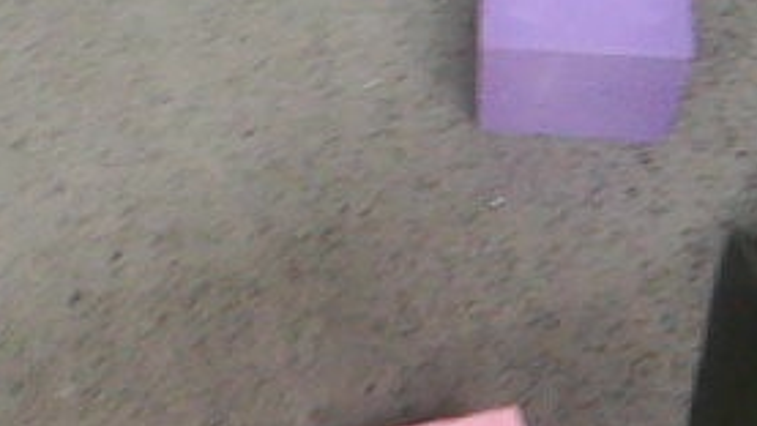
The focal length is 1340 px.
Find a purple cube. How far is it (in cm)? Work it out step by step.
Pixel: (583, 20)
Opposite edges: (482, 13), (692, 13)
Span in pixels = 692 - 482 = 210 px
Actual span ≈ 5.9 cm
Distance = focal length × actual span / span in pixels = 1340 × 5.9 / 210 = 37.6 cm
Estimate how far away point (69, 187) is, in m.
0.453
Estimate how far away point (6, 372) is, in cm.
42.4
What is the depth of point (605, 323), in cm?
40.7
